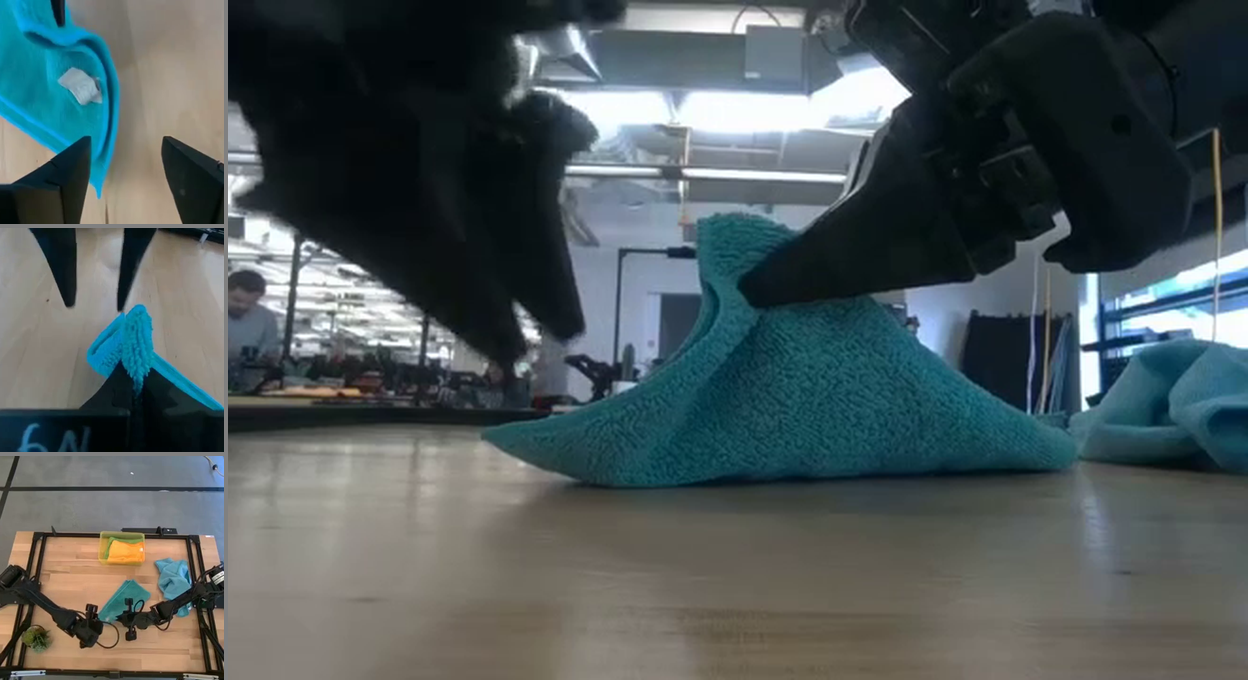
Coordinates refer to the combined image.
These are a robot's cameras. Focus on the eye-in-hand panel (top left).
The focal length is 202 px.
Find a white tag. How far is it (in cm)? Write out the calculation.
Position in the image: (81, 86)
Endpoints: (67, 70), (102, 102)
Size in the image = √((102 − 67)² + (102 − 70)²) = 47 px
Physical size ≈ 4.0 cm
Distance from the camera = focal length × physical size / size in the image = 202 × 4.0 / 47 = 17.2 cm
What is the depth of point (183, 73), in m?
0.156
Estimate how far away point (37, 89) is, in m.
0.190
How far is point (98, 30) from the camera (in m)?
0.183
